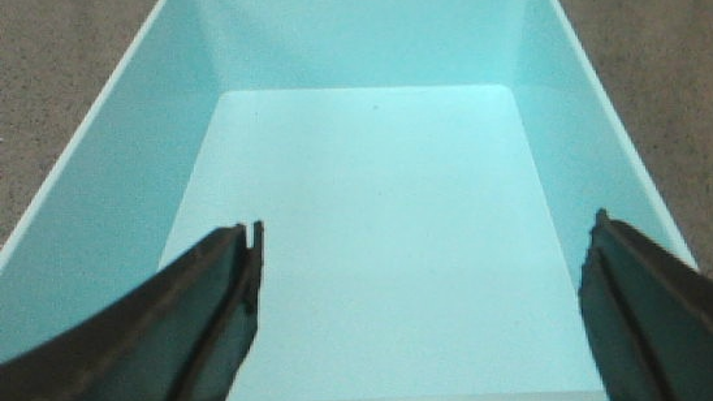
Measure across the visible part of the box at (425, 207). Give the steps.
Real size ≈ 24.1 cm
Edges: (30, 207), (664, 207)
Size in the image = 664 - 30 = 634 px
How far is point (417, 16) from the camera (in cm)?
45.5
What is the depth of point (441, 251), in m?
0.36
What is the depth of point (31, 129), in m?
0.45
